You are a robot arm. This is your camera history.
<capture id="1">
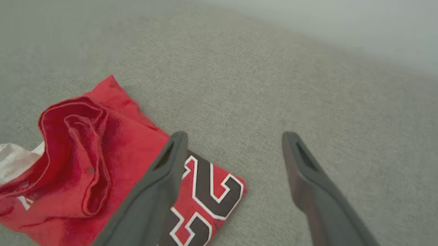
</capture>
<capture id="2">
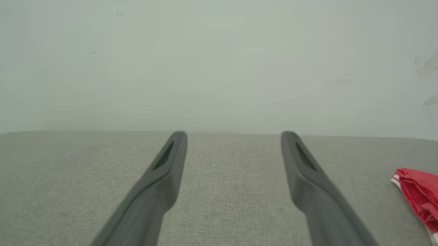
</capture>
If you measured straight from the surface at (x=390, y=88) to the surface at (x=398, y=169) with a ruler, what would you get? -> 0.32 m.
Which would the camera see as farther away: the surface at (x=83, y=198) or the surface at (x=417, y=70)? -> The surface at (x=417, y=70).
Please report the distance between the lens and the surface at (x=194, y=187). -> 0.33 m.
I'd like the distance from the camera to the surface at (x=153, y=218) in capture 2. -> 0.07 m.
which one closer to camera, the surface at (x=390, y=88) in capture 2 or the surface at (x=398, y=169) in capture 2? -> The surface at (x=398, y=169) in capture 2.
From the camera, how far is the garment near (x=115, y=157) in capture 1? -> 0.23 m.
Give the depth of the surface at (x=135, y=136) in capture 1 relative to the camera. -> 0.24 m.
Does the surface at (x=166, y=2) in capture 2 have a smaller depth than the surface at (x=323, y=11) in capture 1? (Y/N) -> N.
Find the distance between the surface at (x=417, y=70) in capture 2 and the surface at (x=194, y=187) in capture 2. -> 0.56 m.
